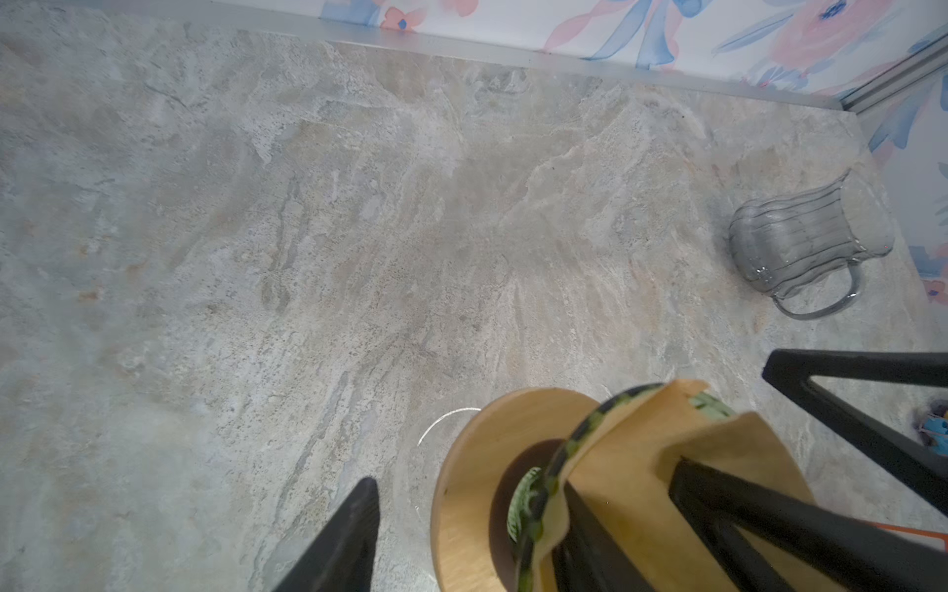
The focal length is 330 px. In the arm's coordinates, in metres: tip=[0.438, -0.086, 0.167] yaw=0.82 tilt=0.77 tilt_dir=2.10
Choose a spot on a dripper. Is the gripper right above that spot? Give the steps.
Dripper: at (477, 462)
Where the gripper would land: (437, 469)
Offset right in the picture ≈ 0.015 m
Offset up in the picture ≈ 0.002 m
Picture right, in the arm's axes = (cos(yaw), sin(yaw)) = (cos(0.82), sin(0.82)) = (0.682, 0.731)
Picture up, in the arm's axes = (-sin(yaw), cos(yaw)) = (-0.731, 0.682)
Move = offset right · picture right + offset up · picture up = 0.015 · (0.682, 0.731) + 0.002 · (-0.731, 0.682) = (0.009, 0.012) m
New position = tip + move = (0.438, -0.086) + (0.009, 0.012) = (0.447, -0.074) m
Distance to move = √(0.009² + 0.012²) = 0.015 m
Lined up (within 0.02 m)? 0.015 < 0.02, so yes
